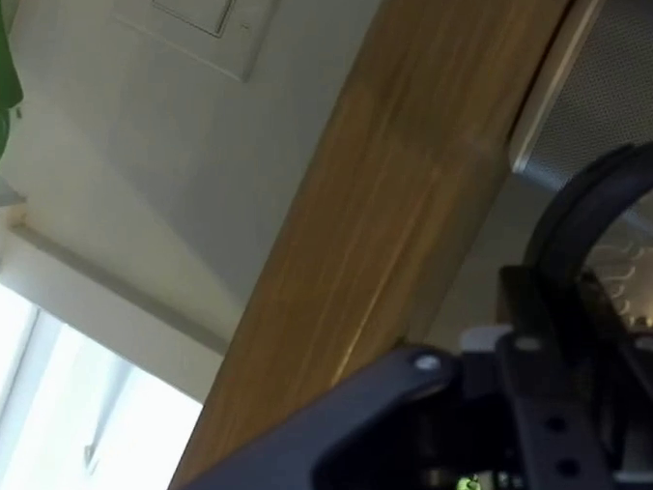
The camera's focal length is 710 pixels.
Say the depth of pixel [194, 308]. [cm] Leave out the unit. 60.8
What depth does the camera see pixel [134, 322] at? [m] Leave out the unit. 0.619
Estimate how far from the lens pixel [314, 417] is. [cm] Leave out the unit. 10.6
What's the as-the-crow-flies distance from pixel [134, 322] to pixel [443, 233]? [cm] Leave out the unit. 40.5
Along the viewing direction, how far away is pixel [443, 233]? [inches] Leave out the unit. 10.9
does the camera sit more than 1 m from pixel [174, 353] No.
